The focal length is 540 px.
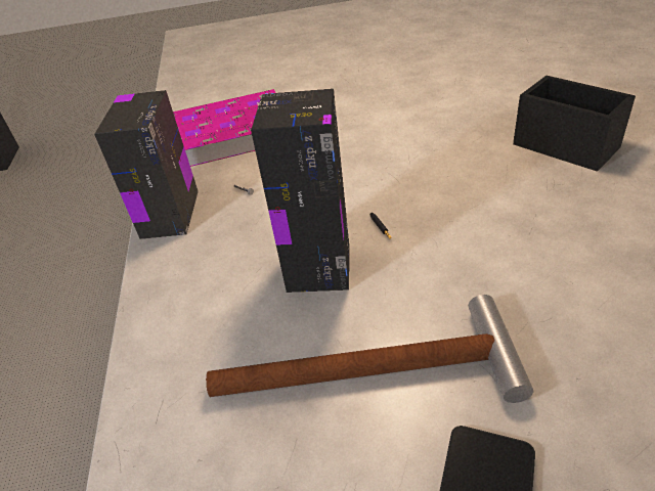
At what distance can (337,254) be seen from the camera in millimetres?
573

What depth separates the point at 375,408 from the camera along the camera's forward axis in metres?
0.492

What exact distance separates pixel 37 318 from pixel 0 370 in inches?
8.86

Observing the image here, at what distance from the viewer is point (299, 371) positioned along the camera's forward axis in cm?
50.3

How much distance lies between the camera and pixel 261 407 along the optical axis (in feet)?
1.656

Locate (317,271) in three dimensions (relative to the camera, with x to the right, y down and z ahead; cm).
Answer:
(-1.1, 2.9, 59.1)

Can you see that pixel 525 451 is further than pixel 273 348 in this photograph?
No

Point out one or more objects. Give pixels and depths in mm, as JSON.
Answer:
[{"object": "bin", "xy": [571, 124], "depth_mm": 719}, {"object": "box", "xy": [304, 187], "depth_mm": 518}, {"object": "hammer", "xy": [392, 361], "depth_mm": 503}]

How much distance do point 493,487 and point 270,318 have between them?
0.278 m

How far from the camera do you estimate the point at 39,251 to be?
2.227 meters

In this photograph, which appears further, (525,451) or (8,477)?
(8,477)

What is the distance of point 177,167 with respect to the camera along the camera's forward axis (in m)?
0.704

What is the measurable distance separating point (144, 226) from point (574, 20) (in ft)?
3.241

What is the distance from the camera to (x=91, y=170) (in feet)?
8.810

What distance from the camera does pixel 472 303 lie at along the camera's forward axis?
54.8cm

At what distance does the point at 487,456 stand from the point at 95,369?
1.570 m

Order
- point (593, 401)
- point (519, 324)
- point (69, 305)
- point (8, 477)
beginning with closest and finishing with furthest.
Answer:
1. point (593, 401)
2. point (519, 324)
3. point (8, 477)
4. point (69, 305)

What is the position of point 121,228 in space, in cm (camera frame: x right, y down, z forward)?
(-87.9, -7.2, 228.7)
